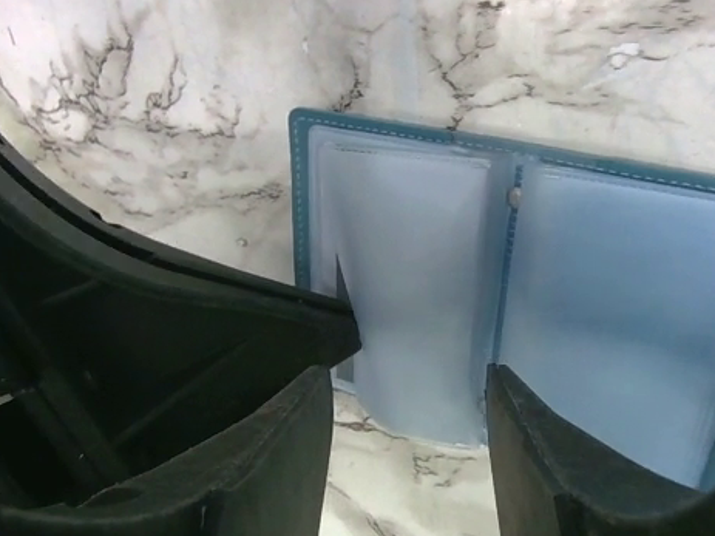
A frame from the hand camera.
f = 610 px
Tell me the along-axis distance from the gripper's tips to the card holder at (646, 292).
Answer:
Roughly 25 millimetres
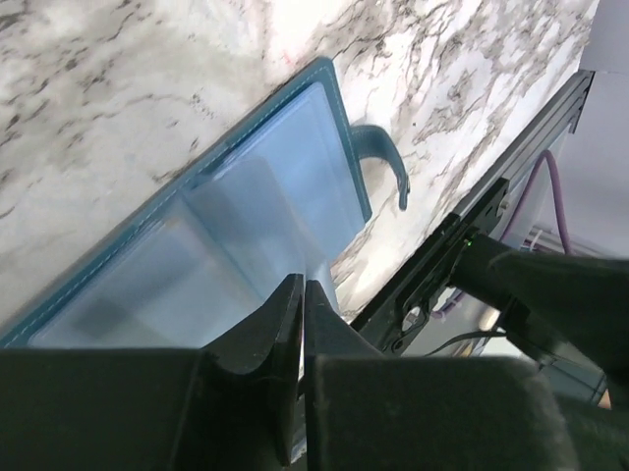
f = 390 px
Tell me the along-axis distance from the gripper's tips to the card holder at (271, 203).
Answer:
Roughly 37 millimetres
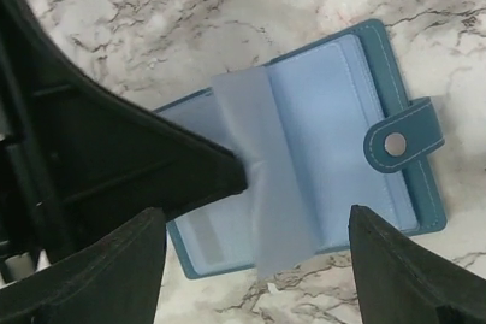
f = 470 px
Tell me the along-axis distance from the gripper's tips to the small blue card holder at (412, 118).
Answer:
Roughly 56 millimetres
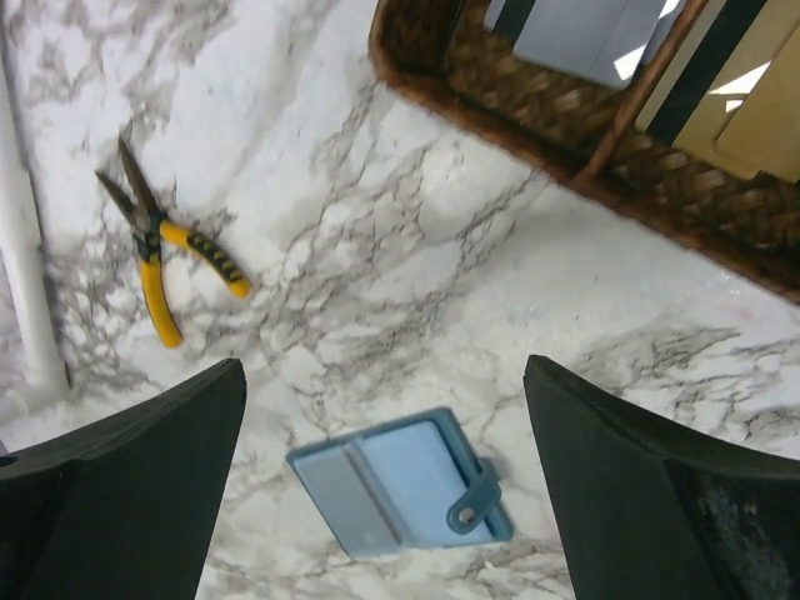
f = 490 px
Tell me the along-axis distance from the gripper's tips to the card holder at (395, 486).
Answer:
Roughly 45 millimetres
